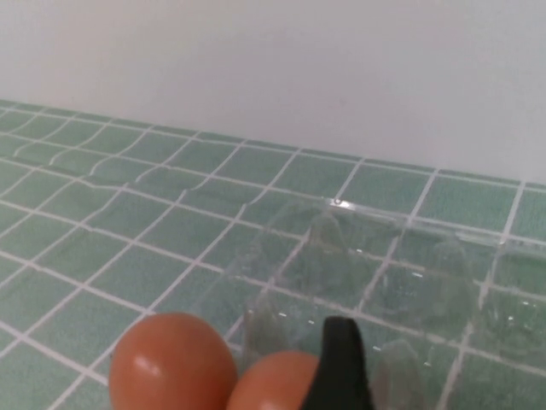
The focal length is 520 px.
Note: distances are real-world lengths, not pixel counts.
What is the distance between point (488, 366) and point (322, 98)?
196mm

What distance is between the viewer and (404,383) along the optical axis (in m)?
0.209

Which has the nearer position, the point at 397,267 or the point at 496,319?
the point at 496,319

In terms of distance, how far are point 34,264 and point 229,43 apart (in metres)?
0.187

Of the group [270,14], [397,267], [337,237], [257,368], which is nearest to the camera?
[257,368]

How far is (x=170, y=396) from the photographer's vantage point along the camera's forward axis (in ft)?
0.529

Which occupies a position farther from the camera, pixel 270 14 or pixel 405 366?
pixel 270 14

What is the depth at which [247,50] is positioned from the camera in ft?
1.135

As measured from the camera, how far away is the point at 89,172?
38.8 cm

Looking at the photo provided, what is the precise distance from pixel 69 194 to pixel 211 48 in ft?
0.467

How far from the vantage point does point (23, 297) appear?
0.934ft

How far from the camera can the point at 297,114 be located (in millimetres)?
358

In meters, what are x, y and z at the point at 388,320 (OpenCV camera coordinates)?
(0.053, 0.048, 0.236)

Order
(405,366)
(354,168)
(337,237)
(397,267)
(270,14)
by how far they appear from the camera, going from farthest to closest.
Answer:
(354,168)
(270,14)
(337,237)
(397,267)
(405,366)

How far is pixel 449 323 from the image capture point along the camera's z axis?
23.0cm

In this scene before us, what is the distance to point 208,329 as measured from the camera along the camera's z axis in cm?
17.9

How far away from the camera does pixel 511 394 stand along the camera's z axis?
19.9cm

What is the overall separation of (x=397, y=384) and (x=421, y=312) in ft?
0.136

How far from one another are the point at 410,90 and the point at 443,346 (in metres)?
0.154

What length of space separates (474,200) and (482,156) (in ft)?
0.094

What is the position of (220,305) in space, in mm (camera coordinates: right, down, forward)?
(-26, 45, 261)

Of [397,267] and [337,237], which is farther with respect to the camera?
[337,237]

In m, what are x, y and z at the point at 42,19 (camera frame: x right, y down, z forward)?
(-0.190, -0.163, 0.432)
